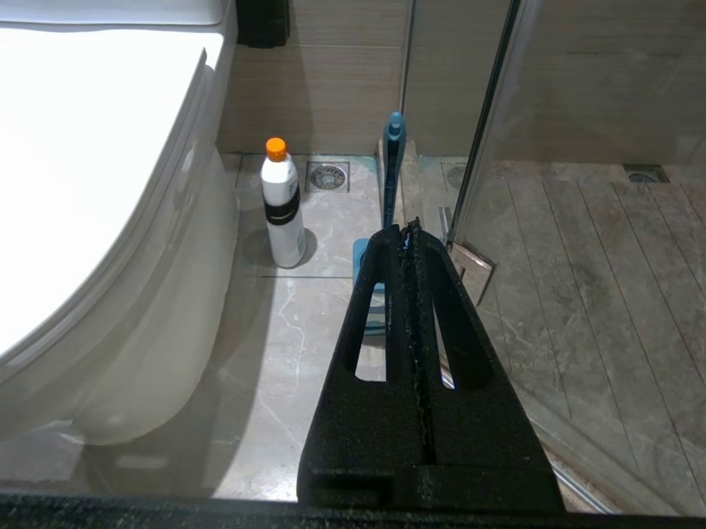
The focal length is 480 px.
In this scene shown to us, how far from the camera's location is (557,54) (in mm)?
342

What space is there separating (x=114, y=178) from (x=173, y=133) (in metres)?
0.08

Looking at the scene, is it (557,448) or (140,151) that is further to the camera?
(557,448)

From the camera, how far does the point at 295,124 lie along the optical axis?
984mm

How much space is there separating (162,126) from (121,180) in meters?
0.08

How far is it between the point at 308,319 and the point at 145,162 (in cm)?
43.1

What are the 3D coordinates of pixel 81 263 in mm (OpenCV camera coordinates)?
(-217, -1, 380)

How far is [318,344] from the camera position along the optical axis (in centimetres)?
78.9

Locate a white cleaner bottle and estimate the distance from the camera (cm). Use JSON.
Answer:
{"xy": [282, 209], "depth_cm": 76.4}

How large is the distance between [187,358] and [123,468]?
17.7cm

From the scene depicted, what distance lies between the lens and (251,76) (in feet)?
2.95

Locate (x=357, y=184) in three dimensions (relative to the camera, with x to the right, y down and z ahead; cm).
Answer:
(1.1, -17.0, 100.1)

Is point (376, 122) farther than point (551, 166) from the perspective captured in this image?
Yes

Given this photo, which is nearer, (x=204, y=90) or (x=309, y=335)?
(x=204, y=90)

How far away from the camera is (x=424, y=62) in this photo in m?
0.83

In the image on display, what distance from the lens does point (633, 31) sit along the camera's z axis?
1.028 feet

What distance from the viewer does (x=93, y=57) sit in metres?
0.58

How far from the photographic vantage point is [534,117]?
37.9cm
